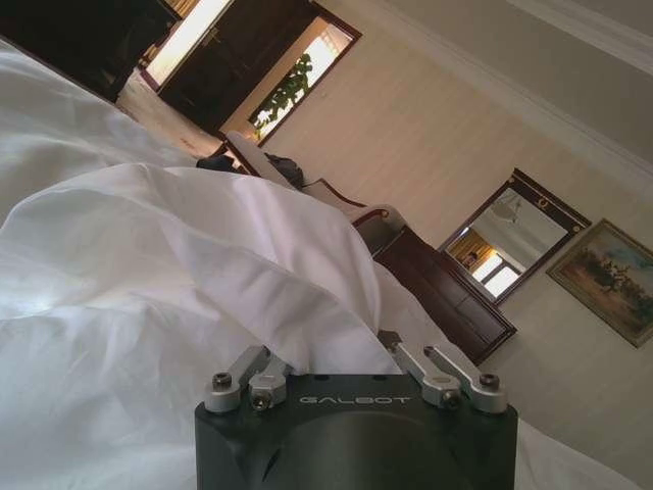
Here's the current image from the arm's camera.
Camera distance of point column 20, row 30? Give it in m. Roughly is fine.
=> About 2.4 m
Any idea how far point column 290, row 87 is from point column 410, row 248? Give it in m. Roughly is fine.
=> About 2.7 m
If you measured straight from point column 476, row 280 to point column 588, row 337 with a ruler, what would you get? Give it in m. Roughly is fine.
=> About 0.9 m
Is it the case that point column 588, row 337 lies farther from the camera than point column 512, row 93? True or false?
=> False
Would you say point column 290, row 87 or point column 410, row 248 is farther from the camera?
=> Point column 290, row 87
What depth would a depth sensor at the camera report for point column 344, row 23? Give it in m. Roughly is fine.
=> About 4.4 m
